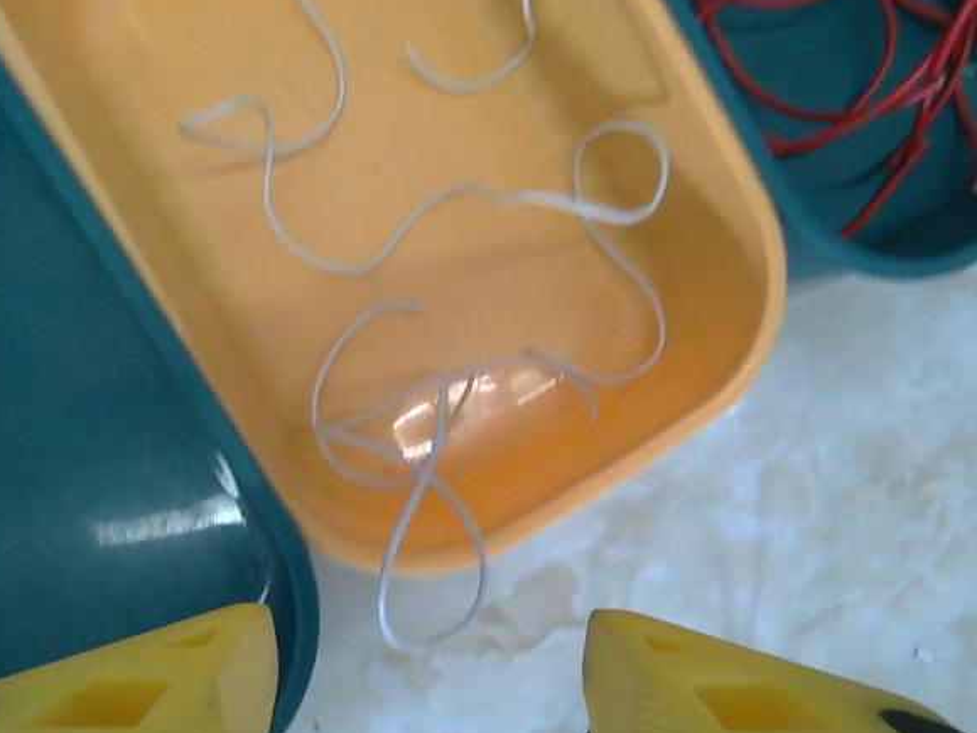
1. if the hand moves 30 centimeters straight ahead, does it still fall short of the teal tray at 66,409
Write 1 for yes and 0 for no.
0
2. if the hand moves 30 centimeters straight ahead, does it still fall short of the yellow tray at 707,190
Write 1 for yes and 0 for no.
0
3. Need the left-right offset of the yellow tray at 707,190 wrt the fingertips.
8.3 centimeters to the right
4. Which side of the fingers is the teal tray at 66,409 on, and how far over?
12.2 centimeters to the left
5. image from the wrist: is it up or down to get on the yellow tray at 707,190
Up
